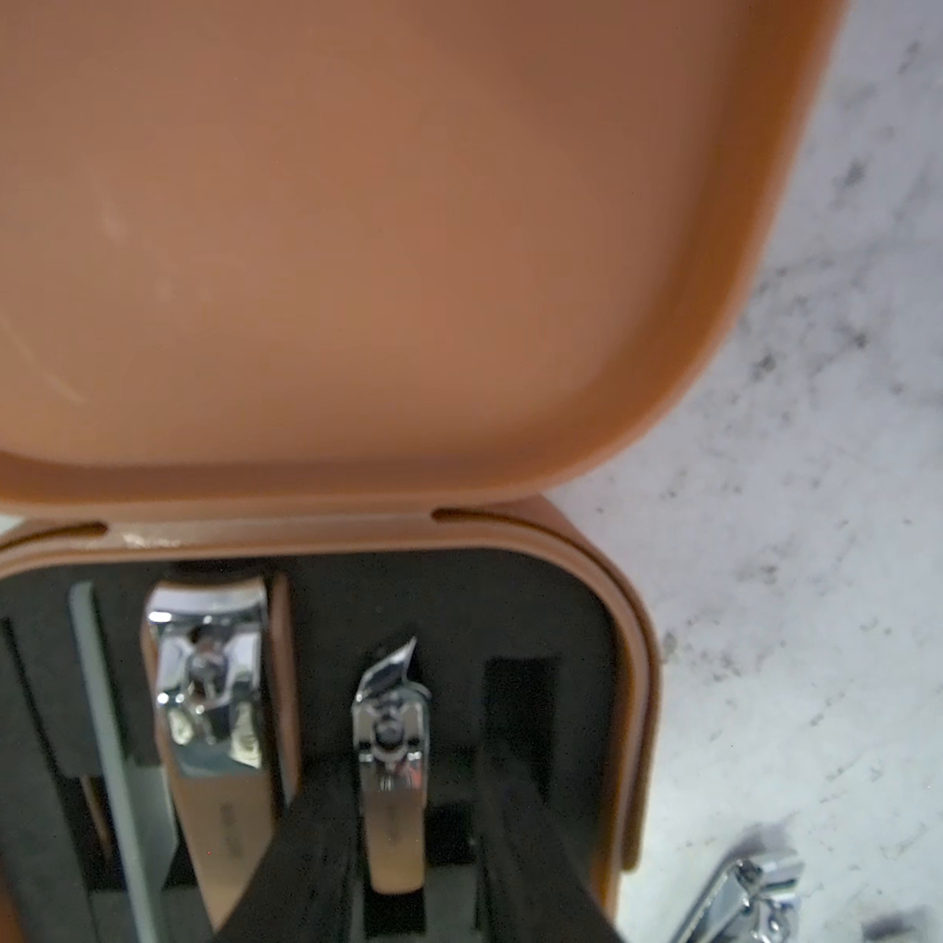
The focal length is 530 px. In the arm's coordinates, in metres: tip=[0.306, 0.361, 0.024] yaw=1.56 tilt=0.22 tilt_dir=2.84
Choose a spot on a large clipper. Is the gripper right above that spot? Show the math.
Large clipper: at (223, 735)
Spot straight below the gripper: (415, 764)
Offset right in the picture ~ -0.027 m
Offset up in the picture ~ 0.021 m
Picture right, in the arm's axes = (cos(yaw), sin(yaw)) = (cos(1.56), sin(1.56)) = (0.011, 1.000)
Picture up, in the arm's axes = (-sin(yaw), cos(yaw)) = (-1.000, 0.011)
Move = offset right * picture right + offset up * picture up = -0.027 * (0.011, 1.000) + 0.021 * (-1.000, 0.011) = (-0.021, -0.027) m
Target = tip + move = (0.306, 0.361) + (-0.021, -0.027) = (0.285, 0.334) m
Distance to move = sqrt((-0.021)**2 + (-0.027)**2) = 0.034 m
Lined up (within 0.02 m)? 0.034 >= 0.02, so no
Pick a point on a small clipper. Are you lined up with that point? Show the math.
Small clipper: at (389, 776)
Spot straight below the gripper: (415, 764)
Offset right in the picture ~ -0.005 m
Offset up in the picture ~ 0.008 m (as if seen from straight overhead; perspective puts the point's pixel below the landing spot)
Picture right, in the arm's axes = (cos(yaw), sin(yaw)) = (cos(1.56), sin(1.56)) = (0.011, 1.000)
Picture up, in the arm's axes = (-sin(yaw), cos(yaw)) = (-1.000, 0.011)
Move = offset right * picture right + offset up * picture up = -0.005 * (0.011, 1.000) + 0.008 * (-1.000, 0.011) = (-0.008, -0.005) m
Target = tip + move = (0.306, 0.361) + (-0.008, -0.005) = (0.298, 0.356) m
Distance to move = sqrt((-0.008)**2 + (-0.005)**2) = 0.009 m
Lined up (within 0.02 m)? 0.009 < 0.02, so yes
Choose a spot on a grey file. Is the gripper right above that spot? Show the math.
Grey file: at (108, 718)
Spot straight below the gripper: (415, 764)
Offset right in the picture ~ -0.046 m
Offset up in the picture ~ 0.019 m
Picture right, in the arm's axes = (cos(yaw), sin(yaw)) = (cos(1.56), sin(1.56)) = (0.011, 1.000)
Picture up, in the arm's axes = (-sin(yaw), cos(yaw)) = (-1.000, 0.011)
Move = offset right * picture right + offset up * picture up = -0.046 * (0.011, 1.000) + 0.019 * (-1.000, 0.011) = (-0.020, -0.046) m
Target = tip + move = (0.306, 0.361) + (-0.020, -0.046) = (0.286, 0.315) m
Distance to move = sqrt((-0.020)**2 + (-0.046)**2) = 0.050 m
Lined up (within 0.02 m)? 0.050 >= 0.02, so no
